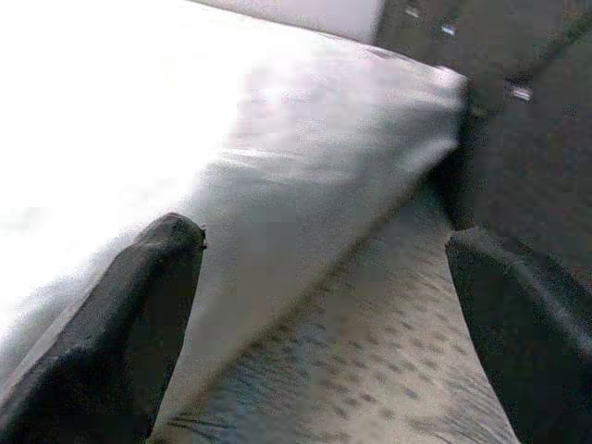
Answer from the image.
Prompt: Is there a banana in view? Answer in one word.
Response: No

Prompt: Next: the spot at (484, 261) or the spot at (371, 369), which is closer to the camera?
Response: the spot at (484, 261)

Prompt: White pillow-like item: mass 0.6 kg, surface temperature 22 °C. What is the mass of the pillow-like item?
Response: 0.6 kg

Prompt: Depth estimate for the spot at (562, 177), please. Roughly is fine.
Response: approximately 29 centimeters

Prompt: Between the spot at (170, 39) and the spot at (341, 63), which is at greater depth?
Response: the spot at (341, 63)

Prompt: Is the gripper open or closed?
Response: The gripper is open.

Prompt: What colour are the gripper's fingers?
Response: The gripper's fingers are black.

